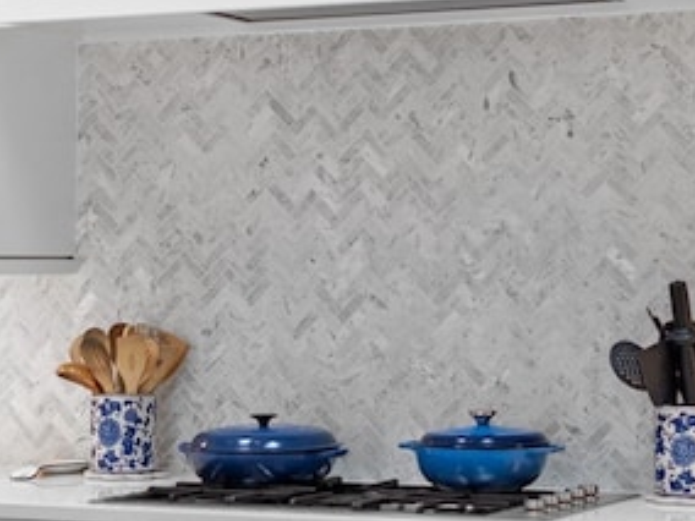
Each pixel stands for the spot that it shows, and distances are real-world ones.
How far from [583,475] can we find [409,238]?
59 centimetres

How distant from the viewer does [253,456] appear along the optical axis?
148 inches

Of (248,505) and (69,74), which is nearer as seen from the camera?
(248,505)

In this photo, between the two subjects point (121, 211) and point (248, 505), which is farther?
point (121, 211)

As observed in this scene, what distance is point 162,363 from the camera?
4.16 meters

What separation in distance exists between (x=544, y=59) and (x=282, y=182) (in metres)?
0.61

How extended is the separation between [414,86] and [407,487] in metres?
0.80

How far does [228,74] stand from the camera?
4.22m

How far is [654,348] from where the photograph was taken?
3.63 metres

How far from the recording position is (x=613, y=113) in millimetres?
3896

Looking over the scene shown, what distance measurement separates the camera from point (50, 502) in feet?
12.0

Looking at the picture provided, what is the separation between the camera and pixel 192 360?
4.24 meters

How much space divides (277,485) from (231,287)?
0.57 meters

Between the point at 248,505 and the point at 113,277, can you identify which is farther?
the point at 113,277

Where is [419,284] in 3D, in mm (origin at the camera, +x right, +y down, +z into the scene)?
(144, 49, 4038)

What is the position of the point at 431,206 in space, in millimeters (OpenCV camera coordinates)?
(167, -107, 4029)

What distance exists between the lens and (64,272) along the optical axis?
4.33m

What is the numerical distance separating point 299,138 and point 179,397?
0.60m

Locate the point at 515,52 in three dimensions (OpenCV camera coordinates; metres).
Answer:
(0.33, -0.41, 3.97)

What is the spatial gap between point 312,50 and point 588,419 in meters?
0.95

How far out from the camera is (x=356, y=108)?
4106 millimetres
